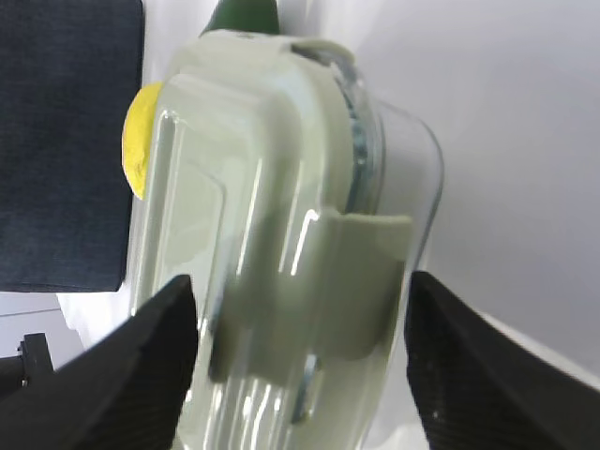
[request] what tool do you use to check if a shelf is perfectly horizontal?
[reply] a spirit level
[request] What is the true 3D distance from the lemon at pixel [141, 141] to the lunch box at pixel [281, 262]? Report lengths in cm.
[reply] 15.6 centimeters
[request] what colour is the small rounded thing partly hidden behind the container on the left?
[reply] bright yellow
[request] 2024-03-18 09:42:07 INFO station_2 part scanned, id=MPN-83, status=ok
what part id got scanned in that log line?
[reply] the scanned part id was MPN-83.
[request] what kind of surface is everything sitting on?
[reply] a plain, whitish flat surface
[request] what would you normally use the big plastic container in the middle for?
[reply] it's normally used for storing or carrying things like food.
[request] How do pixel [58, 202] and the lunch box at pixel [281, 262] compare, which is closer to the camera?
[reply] the lunch box at pixel [281, 262]
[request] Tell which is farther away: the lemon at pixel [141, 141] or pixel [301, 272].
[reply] the lemon at pixel [141, 141]
